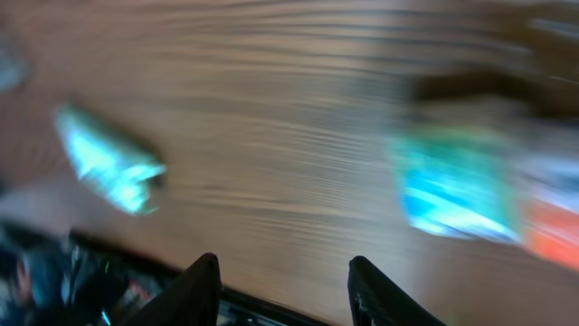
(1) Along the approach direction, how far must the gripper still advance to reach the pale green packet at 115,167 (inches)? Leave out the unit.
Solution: 7.2
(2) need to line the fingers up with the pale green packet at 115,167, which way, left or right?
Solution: left
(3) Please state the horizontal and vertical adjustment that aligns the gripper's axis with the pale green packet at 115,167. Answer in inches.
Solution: left by 6.6 and down by 2.1
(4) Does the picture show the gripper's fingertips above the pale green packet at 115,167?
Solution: no
